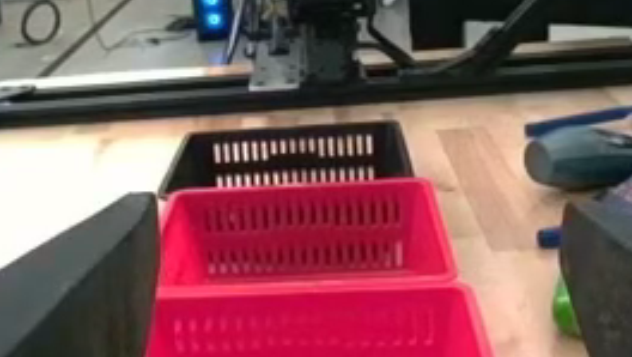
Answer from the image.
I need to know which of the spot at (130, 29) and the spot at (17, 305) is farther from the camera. The spot at (130, 29).
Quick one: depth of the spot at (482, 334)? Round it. 14 inches.
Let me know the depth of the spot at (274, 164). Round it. 25 inches.
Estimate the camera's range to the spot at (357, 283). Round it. 15 inches.
